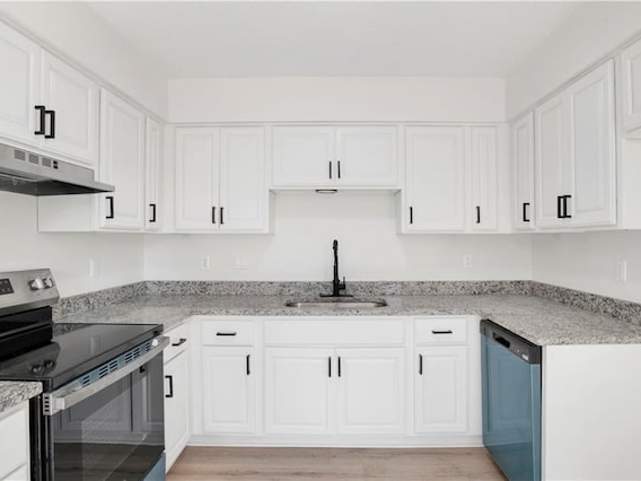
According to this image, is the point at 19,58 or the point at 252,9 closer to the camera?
the point at 19,58

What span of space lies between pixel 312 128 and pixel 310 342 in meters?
1.47

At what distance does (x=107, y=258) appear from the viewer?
269 cm

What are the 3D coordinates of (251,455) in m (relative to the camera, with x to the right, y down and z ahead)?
(-0.43, 1.33, 2.47)

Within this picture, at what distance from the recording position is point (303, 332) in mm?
2476

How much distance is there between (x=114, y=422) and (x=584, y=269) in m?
2.62

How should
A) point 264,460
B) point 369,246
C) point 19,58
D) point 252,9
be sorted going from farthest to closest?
point 369,246 > point 264,460 > point 252,9 > point 19,58

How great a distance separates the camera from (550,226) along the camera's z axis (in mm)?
2257

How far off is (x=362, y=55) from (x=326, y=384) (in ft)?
6.79

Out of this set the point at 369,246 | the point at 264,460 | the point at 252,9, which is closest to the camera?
the point at 252,9

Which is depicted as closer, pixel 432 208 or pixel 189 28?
pixel 189 28

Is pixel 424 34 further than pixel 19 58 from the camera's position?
Yes

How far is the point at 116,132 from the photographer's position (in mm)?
2260

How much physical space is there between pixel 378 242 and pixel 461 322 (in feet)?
2.99

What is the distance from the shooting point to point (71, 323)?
2.05 m

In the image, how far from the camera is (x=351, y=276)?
310 cm

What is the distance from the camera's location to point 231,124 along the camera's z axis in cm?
283

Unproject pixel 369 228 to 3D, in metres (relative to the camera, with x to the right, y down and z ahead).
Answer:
(0.39, -0.09, 3.10)

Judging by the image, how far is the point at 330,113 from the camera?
110 inches

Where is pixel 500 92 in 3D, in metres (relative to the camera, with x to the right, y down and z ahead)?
(1.29, -1.06, 2.80)

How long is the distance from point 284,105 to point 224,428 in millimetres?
2186

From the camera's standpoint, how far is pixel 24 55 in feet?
5.30

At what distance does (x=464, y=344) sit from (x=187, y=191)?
214cm
